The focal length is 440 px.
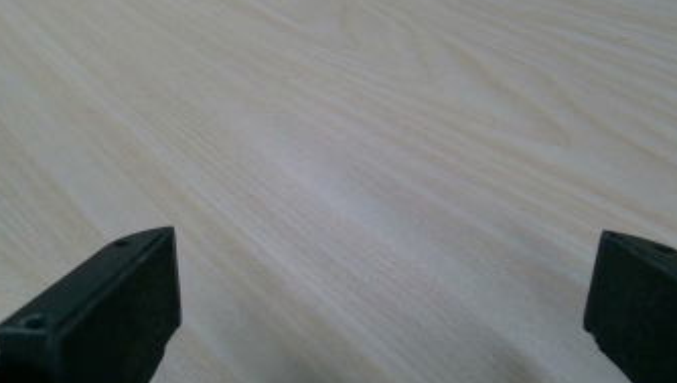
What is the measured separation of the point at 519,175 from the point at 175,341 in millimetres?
121

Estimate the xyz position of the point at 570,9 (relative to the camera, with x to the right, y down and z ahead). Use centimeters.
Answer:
(10.3, -8.1, 19.8)

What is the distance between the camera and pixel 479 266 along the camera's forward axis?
0.429 feet

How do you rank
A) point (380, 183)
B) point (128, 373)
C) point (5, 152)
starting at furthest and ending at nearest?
point (5, 152)
point (380, 183)
point (128, 373)

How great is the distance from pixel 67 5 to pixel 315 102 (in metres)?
0.157

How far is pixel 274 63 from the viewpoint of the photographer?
19.2cm

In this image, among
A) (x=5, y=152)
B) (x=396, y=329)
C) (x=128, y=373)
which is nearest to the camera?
(x=128, y=373)

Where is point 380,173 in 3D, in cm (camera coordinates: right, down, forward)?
(1.4, -0.6, 15.4)

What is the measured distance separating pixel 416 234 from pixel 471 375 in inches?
1.75

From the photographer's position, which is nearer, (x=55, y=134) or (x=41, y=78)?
(x=55, y=134)

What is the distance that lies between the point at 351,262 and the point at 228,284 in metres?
0.038

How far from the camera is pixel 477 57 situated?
0.185 meters

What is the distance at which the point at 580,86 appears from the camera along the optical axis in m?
0.171

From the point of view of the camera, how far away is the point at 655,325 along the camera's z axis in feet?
0.240

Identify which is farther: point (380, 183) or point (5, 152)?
point (5, 152)

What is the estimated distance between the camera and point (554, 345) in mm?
116

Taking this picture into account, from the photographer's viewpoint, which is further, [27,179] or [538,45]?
[538,45]

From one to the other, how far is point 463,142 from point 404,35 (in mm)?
65

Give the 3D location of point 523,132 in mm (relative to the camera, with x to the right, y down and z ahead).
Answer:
(67, -21, 159)

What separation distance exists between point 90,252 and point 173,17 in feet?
0.425

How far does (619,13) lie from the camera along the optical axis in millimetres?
194

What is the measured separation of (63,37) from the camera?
0.217 m

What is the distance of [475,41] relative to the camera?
7.49 inches
